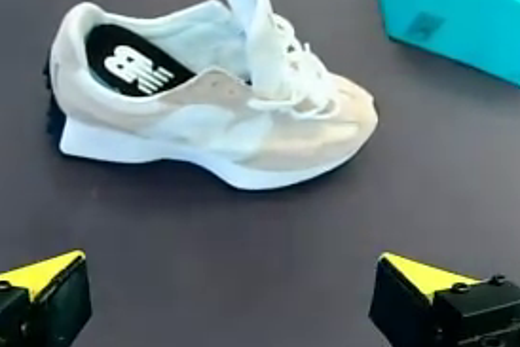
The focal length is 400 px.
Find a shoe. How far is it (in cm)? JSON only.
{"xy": [213, 86], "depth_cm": 26.0}
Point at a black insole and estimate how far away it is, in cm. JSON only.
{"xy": [124, 57], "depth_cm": 29.3}
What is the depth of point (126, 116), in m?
0.272
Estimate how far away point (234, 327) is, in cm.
27.6
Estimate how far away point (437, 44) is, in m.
0.506
